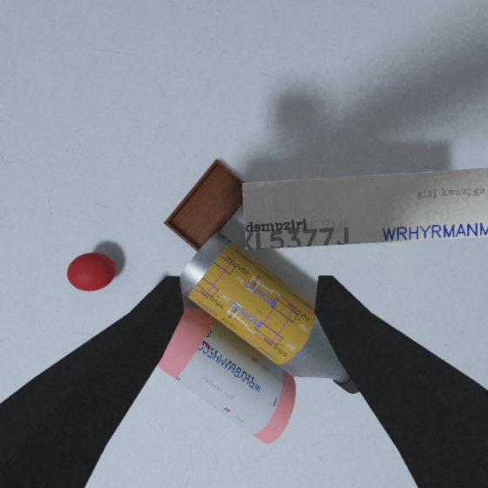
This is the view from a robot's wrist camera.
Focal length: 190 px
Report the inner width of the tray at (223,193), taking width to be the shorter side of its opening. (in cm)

4

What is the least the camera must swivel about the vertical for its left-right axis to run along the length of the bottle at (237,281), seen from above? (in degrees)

37

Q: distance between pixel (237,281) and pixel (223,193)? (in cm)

10

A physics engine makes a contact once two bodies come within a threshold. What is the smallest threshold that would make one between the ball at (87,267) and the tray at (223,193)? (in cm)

7

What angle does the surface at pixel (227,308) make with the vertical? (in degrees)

74

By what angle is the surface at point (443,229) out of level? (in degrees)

0

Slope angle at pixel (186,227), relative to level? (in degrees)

0

